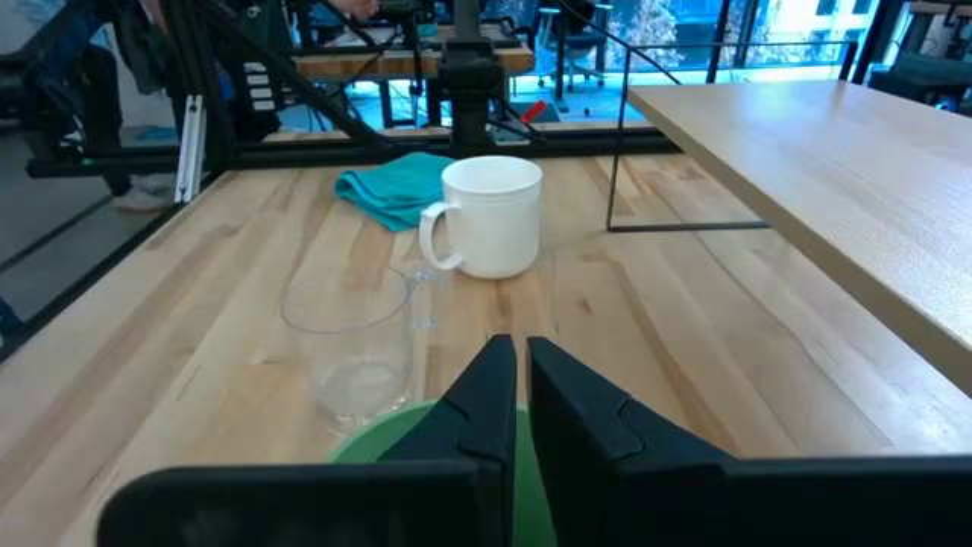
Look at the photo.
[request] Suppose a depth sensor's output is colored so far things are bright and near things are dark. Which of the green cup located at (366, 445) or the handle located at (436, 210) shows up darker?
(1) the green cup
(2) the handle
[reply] 1
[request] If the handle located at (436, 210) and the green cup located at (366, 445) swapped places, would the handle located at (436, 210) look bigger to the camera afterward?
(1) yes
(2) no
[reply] 1
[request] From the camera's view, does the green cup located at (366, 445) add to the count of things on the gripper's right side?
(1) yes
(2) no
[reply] 2
